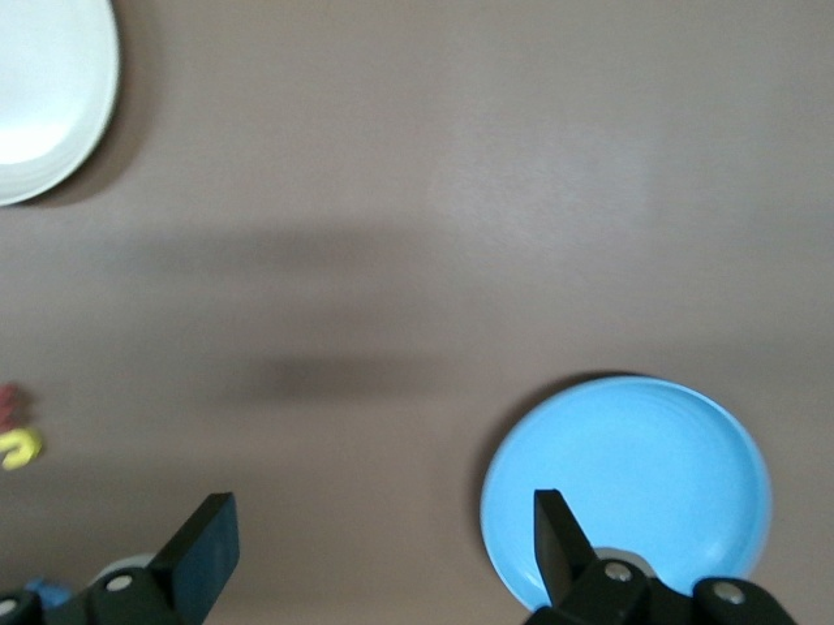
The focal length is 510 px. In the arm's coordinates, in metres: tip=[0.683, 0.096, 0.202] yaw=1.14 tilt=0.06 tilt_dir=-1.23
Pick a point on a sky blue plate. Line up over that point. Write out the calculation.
Sky blue plate: at (658, 474)
Spot straight below the gripper: (414, 354)
Offset right in the picture: about 0.179 m
Offset up in the picture: about -0.093 m
Picture right, in the arm's axes = (cos(yaw), sin(yaw)) = (cos(1.14), sin(1.14)) = (0.418, 0.909)
Picture up, in the arm's axes = (-sin(yaw), cos(yaw)) = (-0.909, 0.418)
Move = offset right * picture right + offset up * picture up = 0.179 * (0.418, 0.909) + (-0.093) * (-0.909, 0.418) = (0.159, 0.124) m
Goal = tip + move = (0.683, 0.096) + (0.159, 0.124) = (0.842, 0.220) m
Length of the move = sqrt(0.159^2 + 0.124^2) = 0.202 m
Lined up already (within 0.02 m)? 0.202 >= 0.02, so no
